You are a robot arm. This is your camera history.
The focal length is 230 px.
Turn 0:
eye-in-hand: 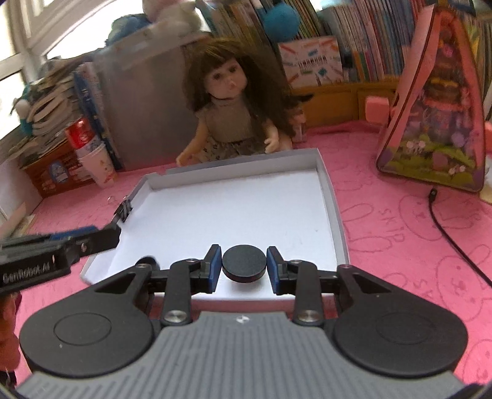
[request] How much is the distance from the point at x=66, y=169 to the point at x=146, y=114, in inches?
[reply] 13.0 inches
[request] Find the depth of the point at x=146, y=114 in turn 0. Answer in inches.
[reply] 18.2 inches
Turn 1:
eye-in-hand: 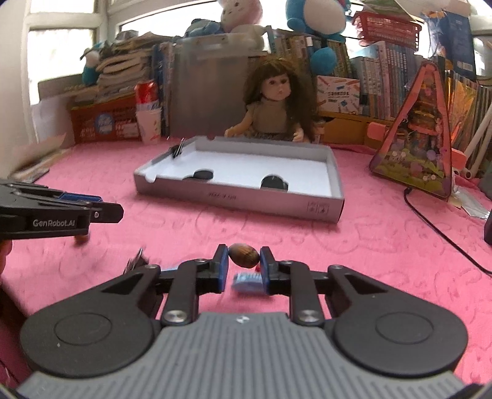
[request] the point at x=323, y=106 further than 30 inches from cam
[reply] No
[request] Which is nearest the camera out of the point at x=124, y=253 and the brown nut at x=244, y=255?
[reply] The brown nut at x=244, y=255
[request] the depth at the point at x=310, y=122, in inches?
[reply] 19.7 inches
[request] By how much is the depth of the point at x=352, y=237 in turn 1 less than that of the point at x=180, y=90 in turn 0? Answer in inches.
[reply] 7.3 inches
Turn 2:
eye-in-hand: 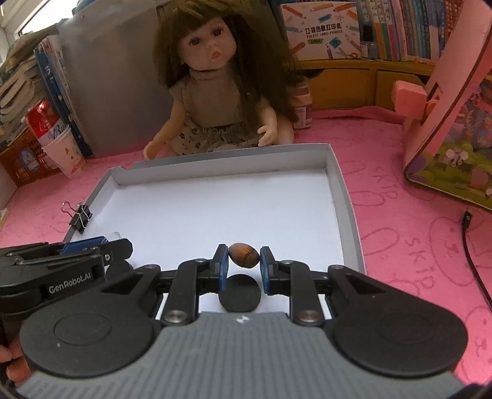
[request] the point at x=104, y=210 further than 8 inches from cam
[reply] Yes
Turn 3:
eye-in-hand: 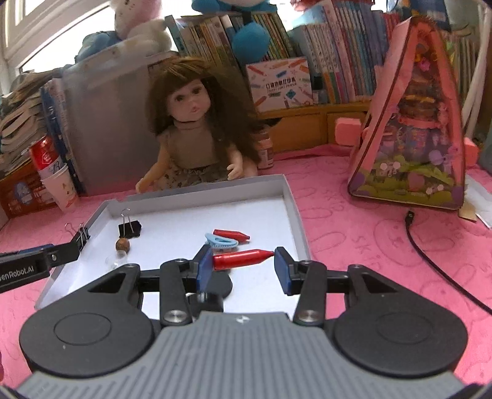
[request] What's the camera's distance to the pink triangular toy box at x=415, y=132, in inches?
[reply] 8.7 inches
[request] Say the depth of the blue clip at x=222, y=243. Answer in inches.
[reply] 9.9 inches
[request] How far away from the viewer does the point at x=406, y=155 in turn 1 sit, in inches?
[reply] 13.9 inches
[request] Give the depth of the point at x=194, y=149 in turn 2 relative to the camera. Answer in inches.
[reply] 13.1 inches
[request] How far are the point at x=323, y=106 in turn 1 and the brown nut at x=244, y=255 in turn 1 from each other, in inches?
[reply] 20.9 inches
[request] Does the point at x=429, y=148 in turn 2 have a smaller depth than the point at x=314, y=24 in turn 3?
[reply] Yes
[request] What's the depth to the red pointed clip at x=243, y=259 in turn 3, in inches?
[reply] 5.6 inches
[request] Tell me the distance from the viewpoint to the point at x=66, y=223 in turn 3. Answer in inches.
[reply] 14.7 inches
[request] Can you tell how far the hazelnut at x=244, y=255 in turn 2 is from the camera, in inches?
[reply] 5.5 inches
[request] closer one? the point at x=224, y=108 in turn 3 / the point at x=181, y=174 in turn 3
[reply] The point at x=224, y=108 in turn 3
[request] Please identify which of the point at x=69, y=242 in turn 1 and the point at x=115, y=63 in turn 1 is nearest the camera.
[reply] The point at x=69, y=242 in turn 1
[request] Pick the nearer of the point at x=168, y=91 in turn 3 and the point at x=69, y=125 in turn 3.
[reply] The point at x=168, y=91 in turn 3
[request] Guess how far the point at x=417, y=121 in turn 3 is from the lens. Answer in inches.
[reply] 8.4 inches
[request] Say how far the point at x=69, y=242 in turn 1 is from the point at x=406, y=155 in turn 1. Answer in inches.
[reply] 22.3 inches
